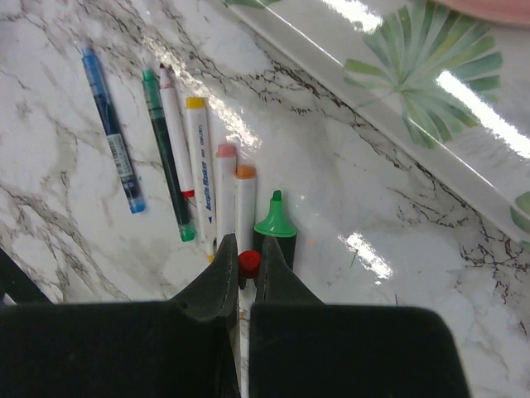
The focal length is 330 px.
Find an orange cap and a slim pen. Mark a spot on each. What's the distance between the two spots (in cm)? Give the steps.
Orange cap: at (245, 172), depth ≈ 20.0 cm
Slim pen: at (91, 62), depth ≈ 21.5 cm
Gap across the image ≈ 12.8 cm
Depth gap = 21.5 - 20.0 = 1.5 cm
Distance = √(gap across the image² + depth gap²) = √(12.8² + 1.5²) = 12.9 cm
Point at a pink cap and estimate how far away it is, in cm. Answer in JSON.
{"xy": [225, 149], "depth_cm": 20.1}
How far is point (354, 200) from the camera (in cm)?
19.3
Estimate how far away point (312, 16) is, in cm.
16.9
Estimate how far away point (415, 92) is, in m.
0.163
